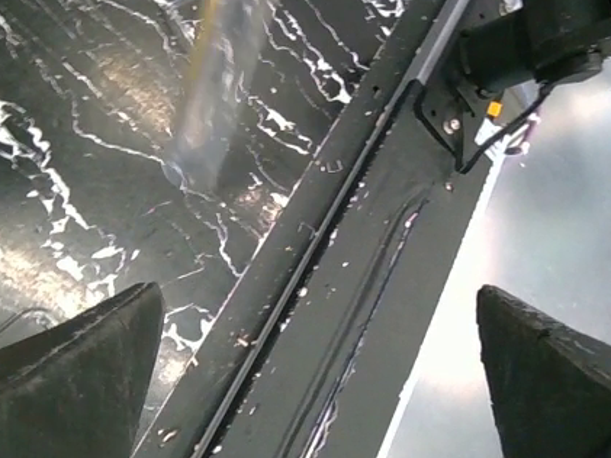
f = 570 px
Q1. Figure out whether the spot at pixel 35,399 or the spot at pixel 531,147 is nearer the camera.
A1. The spot at pixel 35,399.

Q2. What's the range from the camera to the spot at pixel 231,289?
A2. 0.358 m.

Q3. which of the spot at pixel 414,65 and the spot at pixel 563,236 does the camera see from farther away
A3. The spot at pixel 563,236.

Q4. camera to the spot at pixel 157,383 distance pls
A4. 0.323 m.

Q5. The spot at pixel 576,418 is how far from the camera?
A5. 0.090 m.

